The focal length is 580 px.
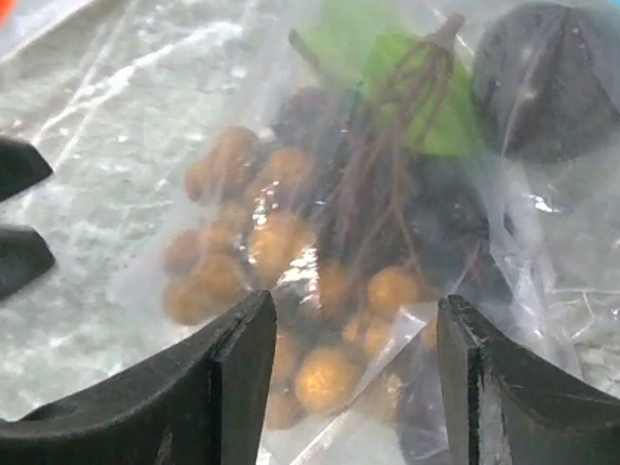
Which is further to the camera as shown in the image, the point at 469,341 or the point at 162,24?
the point at 162,24

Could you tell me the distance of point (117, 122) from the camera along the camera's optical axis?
0.38 meters

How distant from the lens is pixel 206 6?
1.195 ft

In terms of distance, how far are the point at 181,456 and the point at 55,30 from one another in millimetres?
418

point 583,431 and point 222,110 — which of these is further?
point 222,110

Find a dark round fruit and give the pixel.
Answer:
(545, 82)

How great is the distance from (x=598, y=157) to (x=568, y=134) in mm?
17

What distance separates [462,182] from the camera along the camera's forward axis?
0.844 ft

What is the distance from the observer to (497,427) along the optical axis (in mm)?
77

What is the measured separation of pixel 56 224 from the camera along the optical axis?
0.39 m

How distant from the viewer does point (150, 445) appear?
0.07 m

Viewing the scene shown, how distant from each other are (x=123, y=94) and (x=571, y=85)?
272 mm

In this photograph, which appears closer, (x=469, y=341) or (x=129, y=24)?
(x=469, y=341)

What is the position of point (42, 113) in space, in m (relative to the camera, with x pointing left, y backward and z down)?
(0.181, -0.417, -0.081)

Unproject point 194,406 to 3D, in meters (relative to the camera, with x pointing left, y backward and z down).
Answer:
(0.016, -0.086, 0.025)

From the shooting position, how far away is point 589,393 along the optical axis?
7.9 centimetres

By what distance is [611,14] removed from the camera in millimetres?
243

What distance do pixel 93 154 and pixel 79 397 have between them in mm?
326
